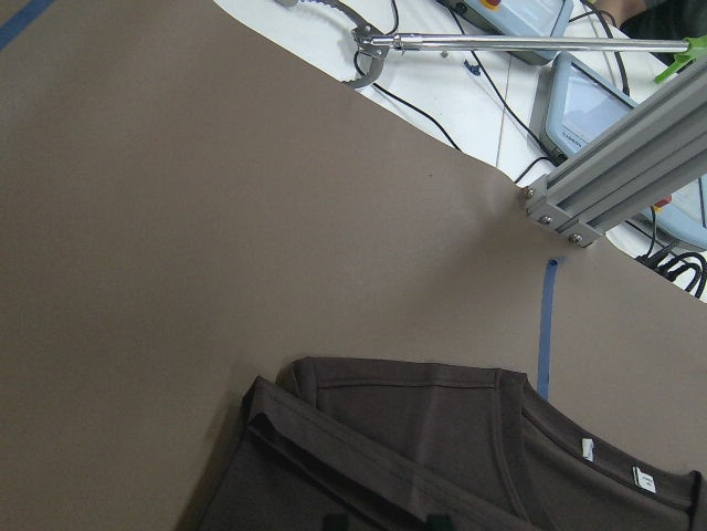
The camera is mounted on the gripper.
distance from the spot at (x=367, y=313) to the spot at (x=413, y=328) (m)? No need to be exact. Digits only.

0.03

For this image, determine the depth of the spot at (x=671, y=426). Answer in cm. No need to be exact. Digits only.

40

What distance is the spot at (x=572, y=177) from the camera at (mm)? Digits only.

388

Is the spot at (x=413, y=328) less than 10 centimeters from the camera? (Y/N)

N

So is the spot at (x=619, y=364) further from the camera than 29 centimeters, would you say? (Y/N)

Y

